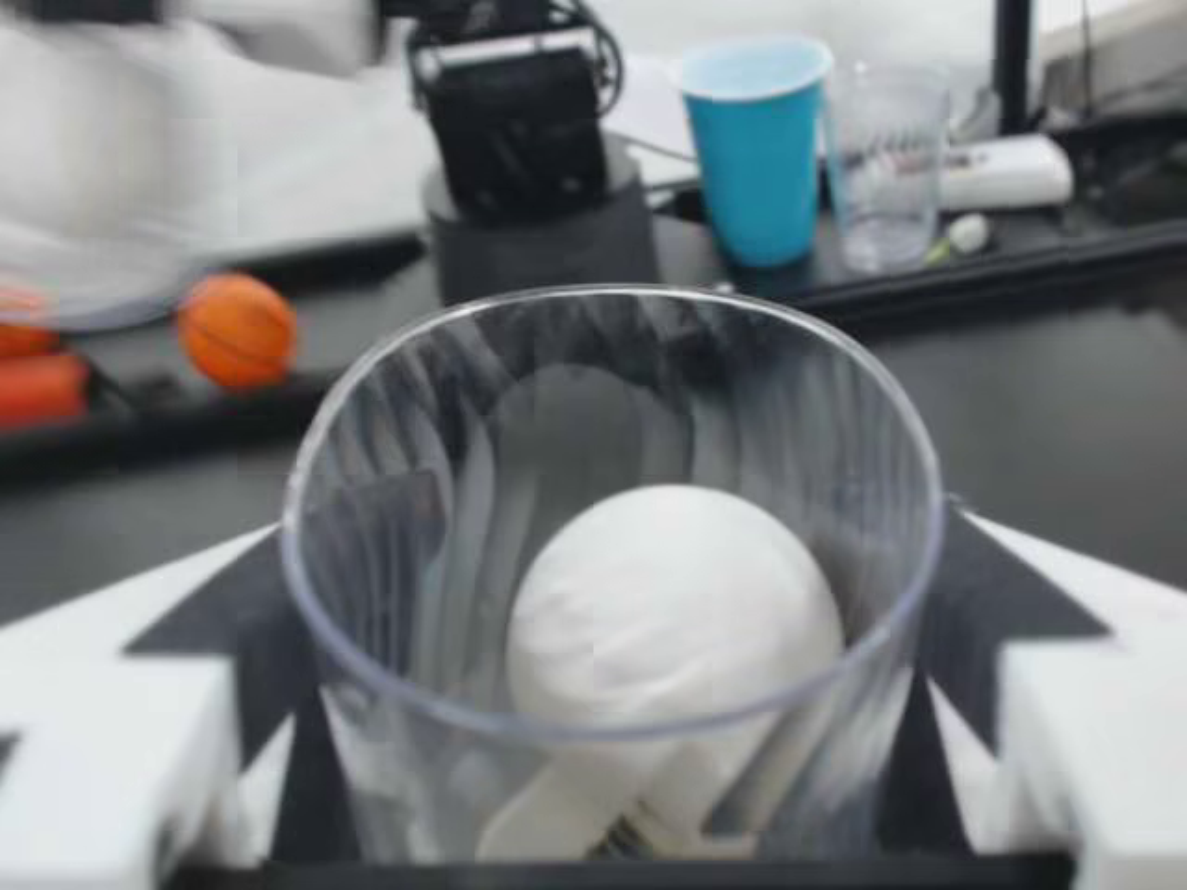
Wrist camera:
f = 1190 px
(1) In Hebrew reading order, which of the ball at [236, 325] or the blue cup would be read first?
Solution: The blue cup.
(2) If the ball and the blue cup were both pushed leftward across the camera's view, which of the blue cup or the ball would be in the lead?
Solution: The ball.
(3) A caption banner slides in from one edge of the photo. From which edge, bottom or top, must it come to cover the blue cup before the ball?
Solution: Top.
